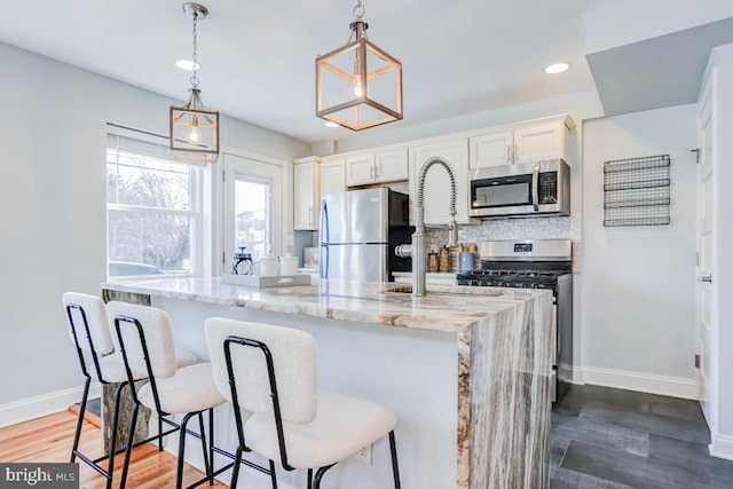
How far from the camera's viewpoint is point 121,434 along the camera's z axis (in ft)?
7.38

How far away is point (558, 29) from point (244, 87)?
91.7 inches

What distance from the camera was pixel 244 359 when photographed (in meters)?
1.08

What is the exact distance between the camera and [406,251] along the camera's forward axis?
5.43 feet

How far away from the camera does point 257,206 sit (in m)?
4.47

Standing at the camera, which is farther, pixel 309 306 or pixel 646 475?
pixel 646 475

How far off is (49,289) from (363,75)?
2754mm

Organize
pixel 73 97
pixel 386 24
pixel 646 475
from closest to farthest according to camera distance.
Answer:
pixel 646 475 < pixel 386 24 < pixel 73 97

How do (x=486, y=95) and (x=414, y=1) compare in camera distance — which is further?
(x=486, y=95)

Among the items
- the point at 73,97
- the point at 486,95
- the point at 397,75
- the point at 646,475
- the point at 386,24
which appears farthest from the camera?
the point at 486,95

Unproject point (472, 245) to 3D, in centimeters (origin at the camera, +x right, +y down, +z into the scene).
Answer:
(103, 1, 397)

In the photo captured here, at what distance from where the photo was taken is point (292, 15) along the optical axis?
7.71ft

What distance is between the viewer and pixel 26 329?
277 centimetres

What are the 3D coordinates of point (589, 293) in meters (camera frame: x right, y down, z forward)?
(1.90, 0.42, 3.50)

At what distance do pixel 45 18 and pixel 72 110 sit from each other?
29.4 inches

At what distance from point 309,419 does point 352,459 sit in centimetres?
60

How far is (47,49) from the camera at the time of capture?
2.75 meters

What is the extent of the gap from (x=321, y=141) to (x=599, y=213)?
3.14 metres

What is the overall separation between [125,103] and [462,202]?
2.93 meters

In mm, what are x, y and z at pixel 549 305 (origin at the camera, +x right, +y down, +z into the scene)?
(805, 267, 1809)

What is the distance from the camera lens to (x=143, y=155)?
3.50 metres

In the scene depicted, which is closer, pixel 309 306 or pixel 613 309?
pixel 309 306

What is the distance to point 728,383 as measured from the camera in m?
2.18
